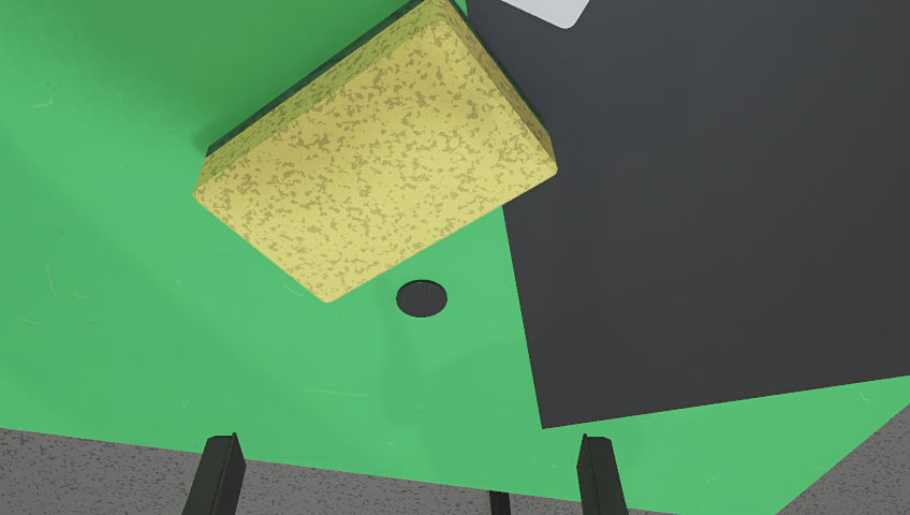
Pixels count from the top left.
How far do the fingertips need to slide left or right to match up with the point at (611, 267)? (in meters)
0.071 meters right
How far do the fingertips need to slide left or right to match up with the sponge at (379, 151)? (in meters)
0.013 meters left
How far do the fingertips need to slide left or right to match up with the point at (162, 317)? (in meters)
0.110 meters left
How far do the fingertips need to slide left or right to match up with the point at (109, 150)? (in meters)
0.106 meters left
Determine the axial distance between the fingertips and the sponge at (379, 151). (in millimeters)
Roughly 102 millimeters
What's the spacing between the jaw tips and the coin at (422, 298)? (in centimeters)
Roughly 15.7 centimeters
